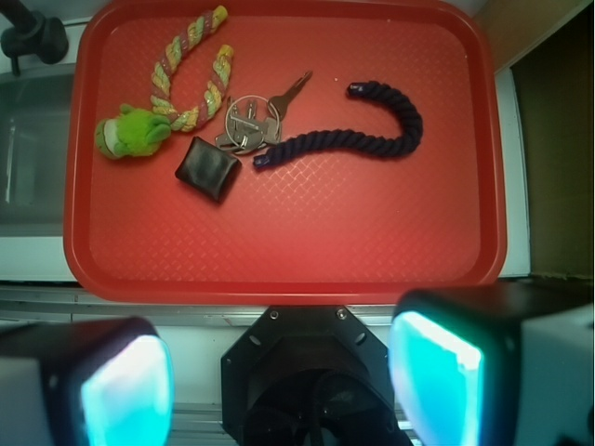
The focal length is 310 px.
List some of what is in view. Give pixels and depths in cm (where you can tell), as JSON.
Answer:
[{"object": "pink-yellow-green braided rope", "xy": [161, 76]}, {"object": "black pouch", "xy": [208, 168], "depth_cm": 26.8}, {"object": "green animal", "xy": [129, 131], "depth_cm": 26.3}, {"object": "red tray", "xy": [280, 260], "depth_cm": 28.4}]

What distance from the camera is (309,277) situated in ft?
0.93

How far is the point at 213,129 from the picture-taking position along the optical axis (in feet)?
0.94

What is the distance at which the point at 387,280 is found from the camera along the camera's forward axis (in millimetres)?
285

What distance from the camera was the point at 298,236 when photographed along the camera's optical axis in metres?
0.28

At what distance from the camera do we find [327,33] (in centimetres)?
29.6

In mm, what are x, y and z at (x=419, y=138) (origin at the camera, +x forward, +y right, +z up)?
(286, 130, 84)

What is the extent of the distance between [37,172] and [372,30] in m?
0.37

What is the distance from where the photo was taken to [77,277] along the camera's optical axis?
0.27 metres

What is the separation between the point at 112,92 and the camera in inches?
11.37

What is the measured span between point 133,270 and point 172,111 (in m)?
0.15

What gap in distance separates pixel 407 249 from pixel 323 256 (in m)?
0.08

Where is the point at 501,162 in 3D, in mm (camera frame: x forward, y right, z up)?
(282, 211, 63)

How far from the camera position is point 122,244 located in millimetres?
282

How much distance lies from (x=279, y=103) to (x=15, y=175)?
0.915 ft
